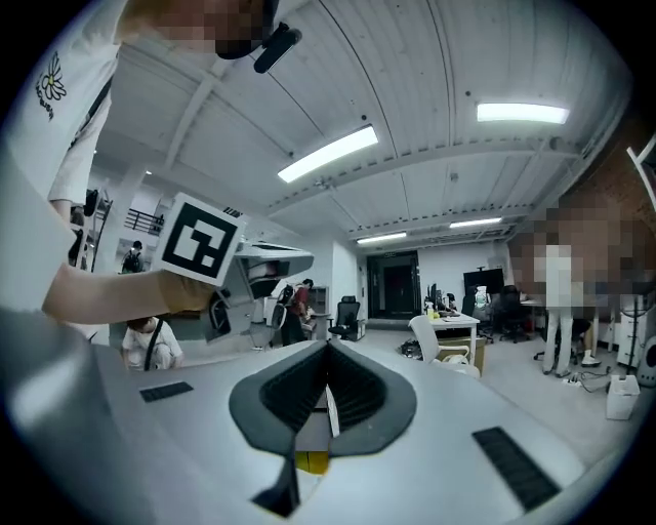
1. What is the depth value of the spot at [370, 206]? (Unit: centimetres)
304.0 cm.
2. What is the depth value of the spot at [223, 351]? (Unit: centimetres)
226.3 cm.
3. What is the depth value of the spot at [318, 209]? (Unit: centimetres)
319.7 cm.
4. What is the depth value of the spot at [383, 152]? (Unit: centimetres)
175.9 cm.
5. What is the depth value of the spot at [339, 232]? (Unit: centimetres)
392.2 cm.
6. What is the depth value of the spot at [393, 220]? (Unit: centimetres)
354.9 cm.
